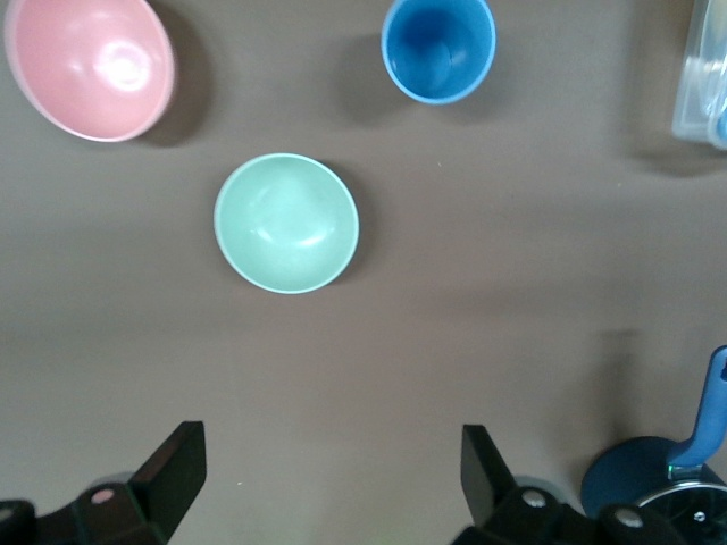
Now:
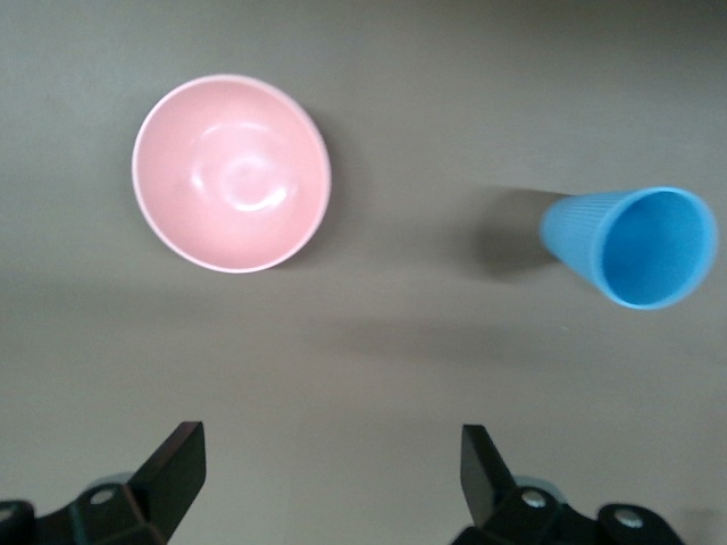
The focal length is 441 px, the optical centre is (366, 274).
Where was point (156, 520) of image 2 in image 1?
on the gripper
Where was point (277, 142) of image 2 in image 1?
[134, 28]
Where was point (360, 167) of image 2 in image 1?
[217, 42]
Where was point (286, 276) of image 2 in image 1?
[180, 154]
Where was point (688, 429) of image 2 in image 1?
[589, 251]
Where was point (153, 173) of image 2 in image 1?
[34, 70]
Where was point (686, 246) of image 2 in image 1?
[482, 38]
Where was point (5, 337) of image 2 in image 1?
out of view
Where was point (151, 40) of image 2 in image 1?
out of view
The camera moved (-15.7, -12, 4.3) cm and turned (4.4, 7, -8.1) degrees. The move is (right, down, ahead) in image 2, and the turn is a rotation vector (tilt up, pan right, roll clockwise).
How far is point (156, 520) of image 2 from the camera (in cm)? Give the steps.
In image 1: it moves with the camera, so can't triangulate
Depth by eye ≈ 11.5 cm
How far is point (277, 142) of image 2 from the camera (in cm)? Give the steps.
In image 1: (134, 28)
Lens distortion: small
Corrected for the turn = (134, 28) rotated by (-4.4, -7, 8.1) degrees = (109, 21)
Parallax in x = 109 - 277 = -168 px
Pixels from centre = 109 - 366 = -257 px
Depth = (focal length · move right - pixels from centre · move ahead) / parallax = (441 · (-15.7) - (-257) · 4.3) / (-168) = (-6923.7 - (-1105.1)) / (-168) = -5818.6 / (-168) = 34.6 cm
